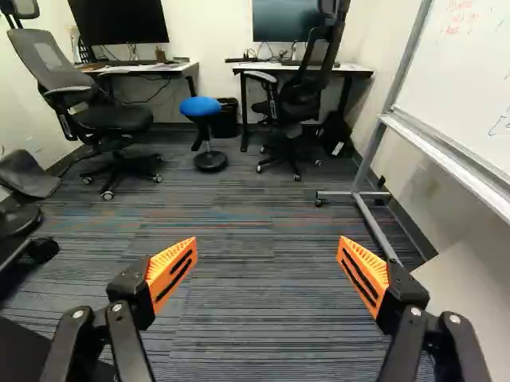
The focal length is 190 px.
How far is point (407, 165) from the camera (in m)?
1.290
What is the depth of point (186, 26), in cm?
189.5
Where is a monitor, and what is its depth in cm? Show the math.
Position in the image: (105, 21)
Edges: (76, 22), (165, 22)
Apparent size = 165 - 76 = 89 px
Real size: about 80.9 cm
Depth = focal length * real size / apparent size = 190 * 80.9 / 89 = 172.7 cm
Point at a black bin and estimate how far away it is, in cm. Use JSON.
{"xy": [224, 123], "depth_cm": 227.5}
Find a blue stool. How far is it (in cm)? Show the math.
Position in the image: (199, 109)
Edges: (199, 97), (207, 170)
Apparent size = sqrt((207 - 199)^2 + (170 - 97)^2) = 73 px
Real size: about 59.7 cm
Depth = focal length * real size / apparent size = 190 * 59.7 / 73 = 155.4 cm
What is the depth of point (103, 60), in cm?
202.4
